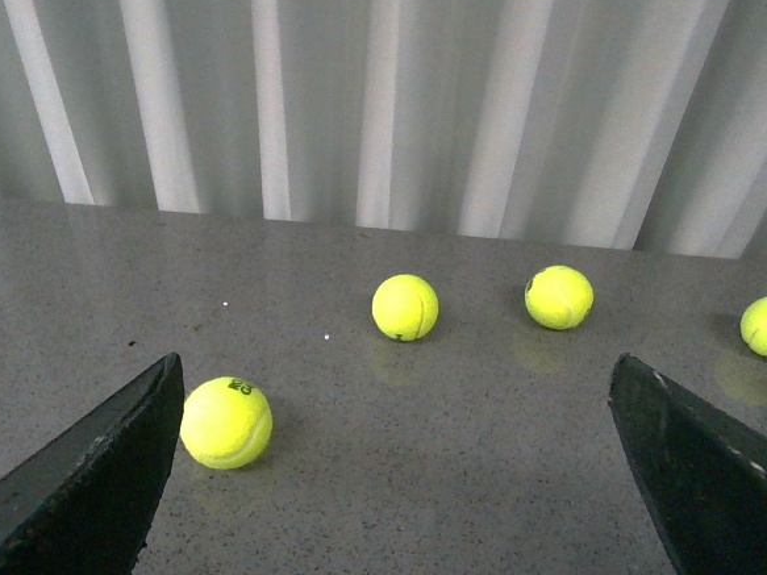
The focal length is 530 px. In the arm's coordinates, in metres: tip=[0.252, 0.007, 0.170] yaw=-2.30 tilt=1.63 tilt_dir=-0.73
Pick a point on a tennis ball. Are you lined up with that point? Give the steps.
Tennis ball: at (225, 424)
Spot straight below the gripper: below the picture
Offset right in the picture ≈ -0.087 m
Offset up in the picture ≈ 0.199 m
Picture right, in the arm's axes = (cos(yaw), sin(yaw)) = (cos(-2.30), sin(-2.30)) = (-0.666, -0.746)
Picture up, in the arm's axes = (-sin(yaw), cos(yaw)) = (0.746, -0.666)
Move = offset right × picture right + offset up × picture up = -0.087 × (-0.666, -0.746) + 0.199 × (0.746, -0.666) = (0.206, -0.068) m
Target = tip + move = (0.252, 0.007) + (0.206, -0.068) = (0.458, -0.061) m
Length of the move = √(0.206² + (-0.068)²) = 0.217 m
Lined up (within 0.02 m)? 0.217 ≥ 0.02, so no
